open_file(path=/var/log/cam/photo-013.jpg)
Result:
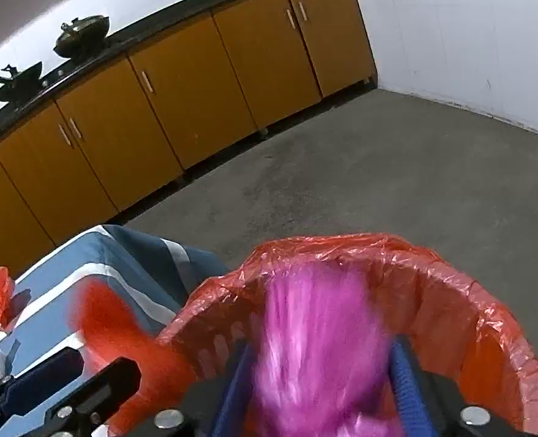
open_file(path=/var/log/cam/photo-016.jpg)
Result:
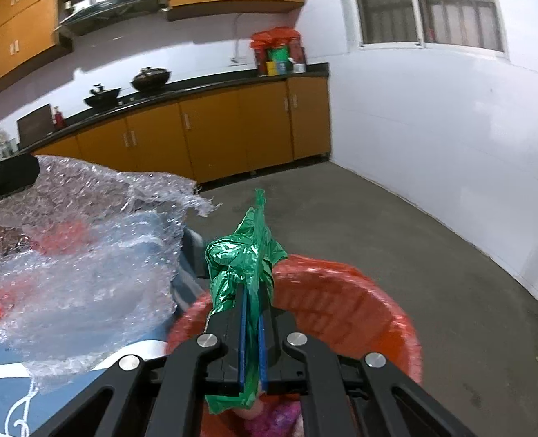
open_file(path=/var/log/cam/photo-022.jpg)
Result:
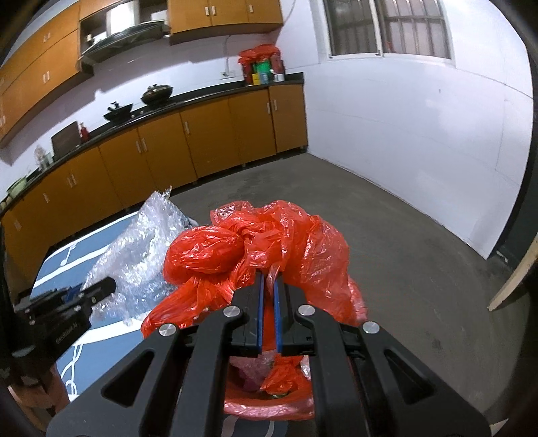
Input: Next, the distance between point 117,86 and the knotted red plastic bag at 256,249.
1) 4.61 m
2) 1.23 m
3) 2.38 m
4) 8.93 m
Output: 3
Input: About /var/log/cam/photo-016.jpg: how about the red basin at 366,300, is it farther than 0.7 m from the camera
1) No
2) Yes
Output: 1
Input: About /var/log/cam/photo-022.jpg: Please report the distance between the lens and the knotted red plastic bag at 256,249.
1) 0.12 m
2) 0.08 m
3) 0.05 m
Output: 1
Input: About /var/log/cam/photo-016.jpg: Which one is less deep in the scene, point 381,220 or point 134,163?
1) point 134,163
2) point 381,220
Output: 2
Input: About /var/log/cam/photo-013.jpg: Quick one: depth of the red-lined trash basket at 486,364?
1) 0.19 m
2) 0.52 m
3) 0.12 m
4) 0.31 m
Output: 1
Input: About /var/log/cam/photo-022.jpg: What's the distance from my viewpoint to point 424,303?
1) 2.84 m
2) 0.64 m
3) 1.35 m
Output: 2
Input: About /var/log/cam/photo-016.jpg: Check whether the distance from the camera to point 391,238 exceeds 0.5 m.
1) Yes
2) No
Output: 1
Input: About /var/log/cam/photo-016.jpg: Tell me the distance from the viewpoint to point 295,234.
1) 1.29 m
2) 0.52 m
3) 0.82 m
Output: 1
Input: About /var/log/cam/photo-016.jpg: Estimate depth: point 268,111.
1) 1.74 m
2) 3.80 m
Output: 1
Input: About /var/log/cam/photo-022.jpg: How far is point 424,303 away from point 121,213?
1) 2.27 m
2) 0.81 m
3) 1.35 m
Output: 1
